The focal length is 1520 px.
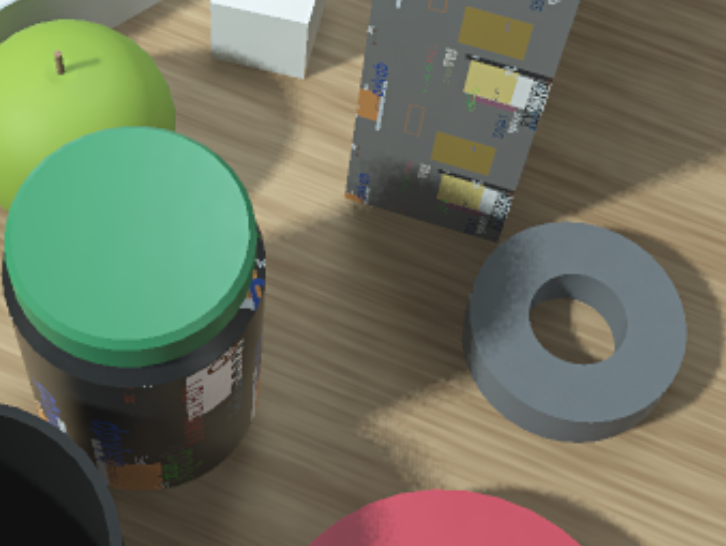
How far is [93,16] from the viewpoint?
0.539 metres

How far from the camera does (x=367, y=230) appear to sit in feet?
1.727

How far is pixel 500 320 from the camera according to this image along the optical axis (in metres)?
0.495

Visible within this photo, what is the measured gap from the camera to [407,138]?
1.588 feet

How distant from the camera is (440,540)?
0.456m

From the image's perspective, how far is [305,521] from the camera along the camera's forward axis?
480 millimetres

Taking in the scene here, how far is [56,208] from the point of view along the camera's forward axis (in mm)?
395
